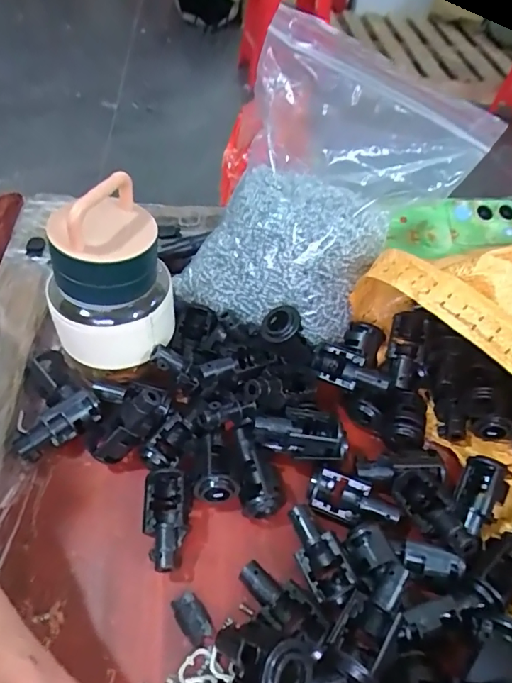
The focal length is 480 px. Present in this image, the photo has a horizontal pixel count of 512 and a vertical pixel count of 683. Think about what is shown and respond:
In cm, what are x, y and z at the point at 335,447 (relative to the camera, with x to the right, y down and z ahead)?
(4.7, 6.3, 28.3)

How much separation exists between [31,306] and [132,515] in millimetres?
183

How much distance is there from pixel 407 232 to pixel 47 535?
33.6 centimetres

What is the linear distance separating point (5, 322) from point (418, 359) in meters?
0.294

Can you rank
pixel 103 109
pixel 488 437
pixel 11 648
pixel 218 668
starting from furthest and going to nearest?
pixel 103 109 > pixel 488 437 > pixel 218 668 > pixel 11 648

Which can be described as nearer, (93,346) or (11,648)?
(11,648)

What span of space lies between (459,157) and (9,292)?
34.3cm

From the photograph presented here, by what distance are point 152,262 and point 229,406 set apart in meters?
0.101

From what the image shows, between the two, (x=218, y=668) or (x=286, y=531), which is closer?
(x=218, y=668)

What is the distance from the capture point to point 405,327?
13.29 inches

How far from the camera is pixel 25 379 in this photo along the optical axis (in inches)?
12.67

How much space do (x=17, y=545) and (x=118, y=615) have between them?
0.232 ft

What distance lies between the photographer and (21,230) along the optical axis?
1.344 ft

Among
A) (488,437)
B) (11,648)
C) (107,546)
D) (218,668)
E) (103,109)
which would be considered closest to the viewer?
(11,648)

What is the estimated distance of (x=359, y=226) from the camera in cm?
31.6

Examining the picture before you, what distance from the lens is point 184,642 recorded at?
243mm

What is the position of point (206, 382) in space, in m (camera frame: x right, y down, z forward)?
(-0.032, 0.026, 0.303)

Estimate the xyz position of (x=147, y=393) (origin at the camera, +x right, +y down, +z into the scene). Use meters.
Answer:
(-0.063, 0.031, 0.280)

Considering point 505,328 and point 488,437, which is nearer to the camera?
point 505,328

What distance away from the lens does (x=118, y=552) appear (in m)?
0.271

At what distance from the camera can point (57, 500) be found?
288 mm

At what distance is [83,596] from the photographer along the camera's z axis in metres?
0.255

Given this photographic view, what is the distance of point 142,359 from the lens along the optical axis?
318 mm
